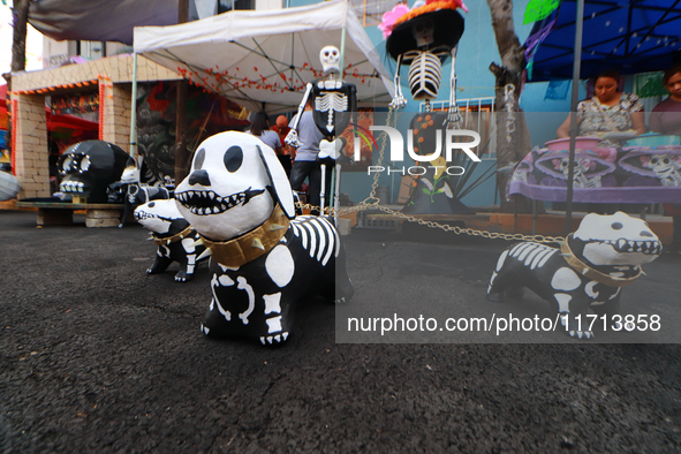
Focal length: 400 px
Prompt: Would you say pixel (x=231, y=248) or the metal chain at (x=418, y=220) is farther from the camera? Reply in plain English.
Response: Of pixel (x=231, y=248) and the metal chain at (x=418, y=220), the one sitting further away is the metal chain at (x=418, y=220).

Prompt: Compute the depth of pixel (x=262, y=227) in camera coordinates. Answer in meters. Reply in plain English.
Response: The depth of pixel (x=262, y=227) is 1.43 m.

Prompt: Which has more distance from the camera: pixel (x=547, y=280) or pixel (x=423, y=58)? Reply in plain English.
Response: Depth comparison of pixel (x=423, y=58) and pixel (x=547, y=280): the farther is pixel (x=423, y=58).

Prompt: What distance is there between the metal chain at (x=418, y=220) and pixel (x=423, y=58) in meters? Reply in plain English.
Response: The estimated distance from pixel (x=423, y=58) to the metal chain at (x=418, y=220) is 1.47 m.

